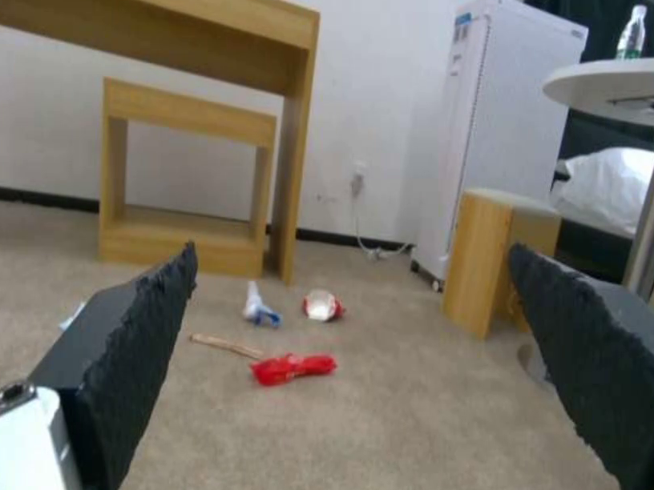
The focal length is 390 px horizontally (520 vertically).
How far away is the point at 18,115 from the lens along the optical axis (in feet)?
5.554

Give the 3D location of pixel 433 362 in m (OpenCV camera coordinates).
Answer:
(0.336, 0.280, 1.211)

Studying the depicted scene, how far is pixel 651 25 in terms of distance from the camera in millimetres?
2633

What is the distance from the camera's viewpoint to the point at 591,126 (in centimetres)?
262.5

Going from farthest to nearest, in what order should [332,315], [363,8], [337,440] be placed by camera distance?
[363,8]
[332,315]
[337,440]

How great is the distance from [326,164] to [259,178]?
63.6 centimetres

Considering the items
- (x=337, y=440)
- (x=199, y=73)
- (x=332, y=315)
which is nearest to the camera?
(x=337, y=440)

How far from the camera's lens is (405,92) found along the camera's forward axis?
2.230m

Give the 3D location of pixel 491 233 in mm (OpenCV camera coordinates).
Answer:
(614, -32, 1435)

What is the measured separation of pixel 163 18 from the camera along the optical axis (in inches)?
59.70

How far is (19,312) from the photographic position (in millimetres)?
970

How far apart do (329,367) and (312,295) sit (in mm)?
330

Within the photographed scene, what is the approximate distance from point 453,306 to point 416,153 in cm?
96.0

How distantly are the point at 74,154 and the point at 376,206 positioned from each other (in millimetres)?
1563

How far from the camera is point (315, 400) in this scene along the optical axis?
91.1cm

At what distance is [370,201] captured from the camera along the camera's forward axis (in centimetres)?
227.5

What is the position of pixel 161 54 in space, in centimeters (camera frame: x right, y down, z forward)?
(-67.1, -58.0, 155.9)

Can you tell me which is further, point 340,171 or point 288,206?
point 340,171

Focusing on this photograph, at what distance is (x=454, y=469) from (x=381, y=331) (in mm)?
549

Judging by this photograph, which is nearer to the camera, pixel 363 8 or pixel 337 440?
pixel 337 440

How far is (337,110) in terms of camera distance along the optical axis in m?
2.132

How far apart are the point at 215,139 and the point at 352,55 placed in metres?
0.810

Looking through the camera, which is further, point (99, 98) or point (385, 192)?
point (385, 192)
